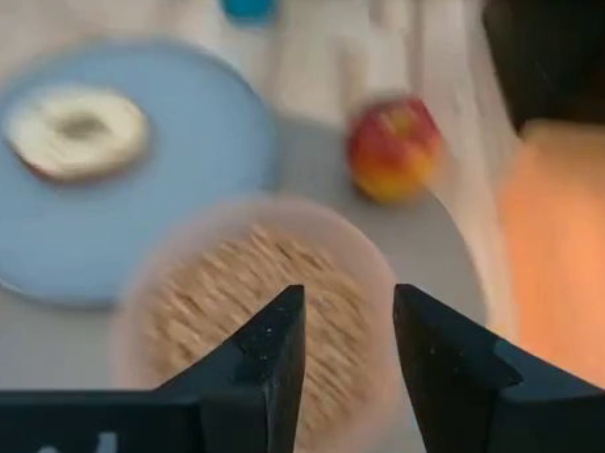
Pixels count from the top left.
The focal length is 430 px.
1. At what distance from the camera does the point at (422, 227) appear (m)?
Around 0.358 metres.
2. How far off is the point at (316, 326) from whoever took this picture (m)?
Around 0.279 metres.
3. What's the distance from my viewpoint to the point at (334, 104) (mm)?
Around 416 millimetres.
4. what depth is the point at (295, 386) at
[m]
Around 0.083 metres.
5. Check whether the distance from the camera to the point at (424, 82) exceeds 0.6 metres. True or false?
False.
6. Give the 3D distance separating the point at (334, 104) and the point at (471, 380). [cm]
Around 37.9 centimetres.
